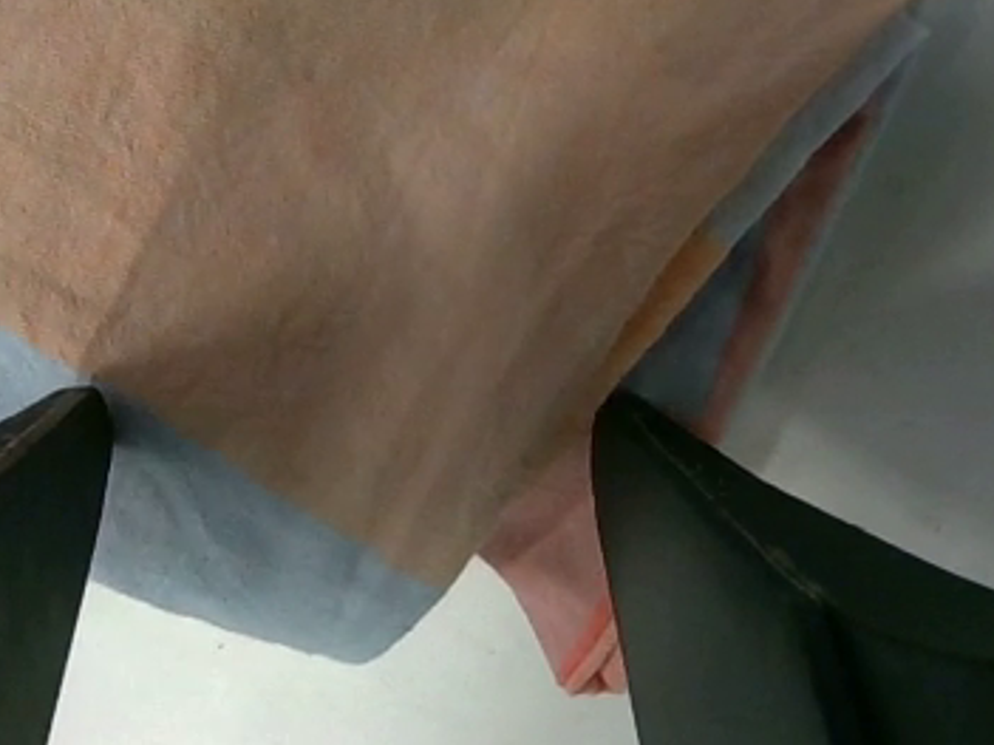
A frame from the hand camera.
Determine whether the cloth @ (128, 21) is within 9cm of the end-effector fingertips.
yes

